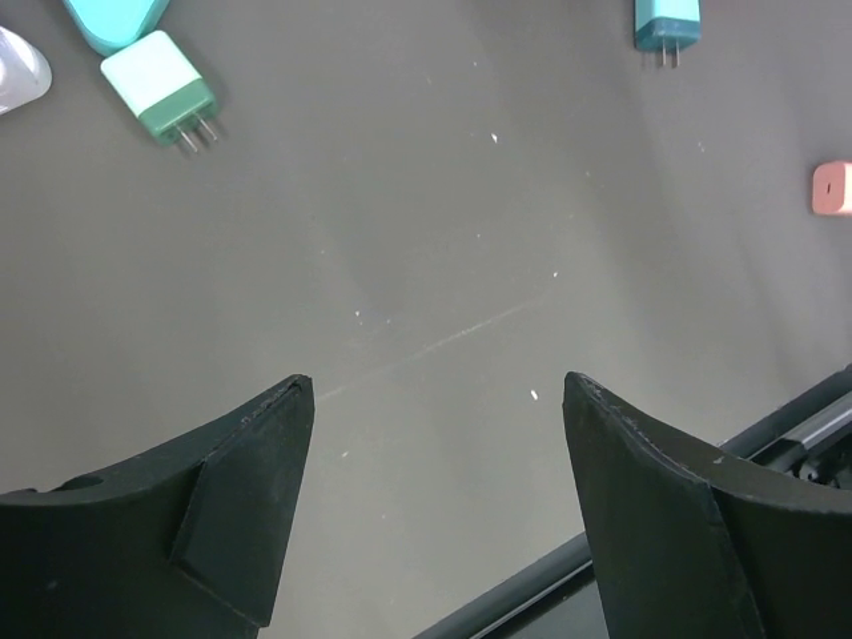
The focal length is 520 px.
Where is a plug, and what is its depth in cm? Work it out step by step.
Location: (157, 83)
Edge pixels: (136, 118), (198, 71)
Apparent span = √((198 - 136)² + (118 - 71)²) = 78 px
True span ≈ 4.2 cm
Distance from the camera = focal length × true span / apparent span = 520 × 4.2 / 78 = 28.0 cm
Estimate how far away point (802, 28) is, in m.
0.446
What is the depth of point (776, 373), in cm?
45.5
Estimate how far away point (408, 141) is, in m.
0.347
